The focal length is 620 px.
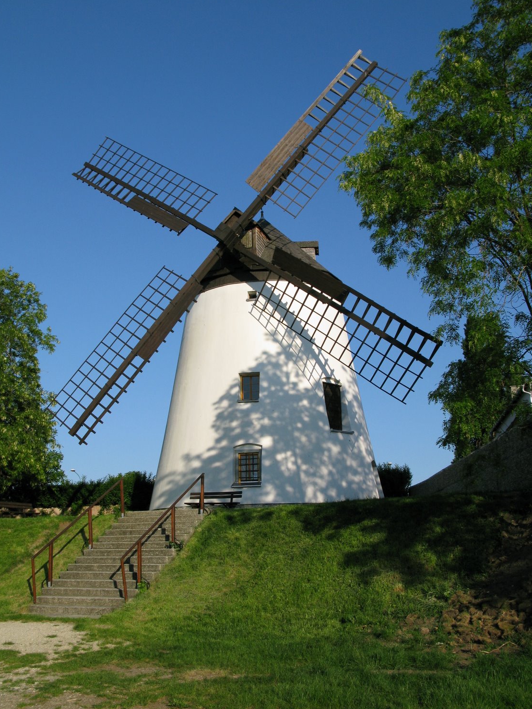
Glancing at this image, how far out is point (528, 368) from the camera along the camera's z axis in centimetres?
1111

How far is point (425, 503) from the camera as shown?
13.6m

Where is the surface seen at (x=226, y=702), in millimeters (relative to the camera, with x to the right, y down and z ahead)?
(-445, 3942, 6963)

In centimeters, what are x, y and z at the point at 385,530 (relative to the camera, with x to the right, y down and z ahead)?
(257, 376, 1325)

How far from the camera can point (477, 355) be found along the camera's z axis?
38.0 ft

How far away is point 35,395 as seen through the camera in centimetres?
2631

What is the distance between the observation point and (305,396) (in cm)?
1831

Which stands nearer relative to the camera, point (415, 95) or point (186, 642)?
point (186, 642)

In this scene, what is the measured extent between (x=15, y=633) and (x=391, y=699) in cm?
809

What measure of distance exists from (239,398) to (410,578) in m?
8.27

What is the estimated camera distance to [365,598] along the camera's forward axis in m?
11.3

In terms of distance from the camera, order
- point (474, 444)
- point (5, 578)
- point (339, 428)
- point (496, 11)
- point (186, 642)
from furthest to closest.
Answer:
point (474, 444) > point (339, 428) > point (5, 578) > point (496, 11) > point (186, 642)

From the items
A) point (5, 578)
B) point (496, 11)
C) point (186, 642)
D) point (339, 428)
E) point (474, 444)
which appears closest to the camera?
point (186, 642)

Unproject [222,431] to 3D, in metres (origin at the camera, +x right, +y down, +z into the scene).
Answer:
(-1.28, 2.26, 18.08)

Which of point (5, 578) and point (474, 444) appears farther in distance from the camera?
point (474, 444)

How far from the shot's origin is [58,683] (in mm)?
8031

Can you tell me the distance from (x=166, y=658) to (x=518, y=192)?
1032 cm

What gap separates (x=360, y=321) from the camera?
17624 millimetres

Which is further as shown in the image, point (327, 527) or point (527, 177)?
point (327, 527)

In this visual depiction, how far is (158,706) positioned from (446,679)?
3.35 meters

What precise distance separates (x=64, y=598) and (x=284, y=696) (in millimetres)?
8481

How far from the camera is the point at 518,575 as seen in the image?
10.2 m

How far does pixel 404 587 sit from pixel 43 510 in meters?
18.2
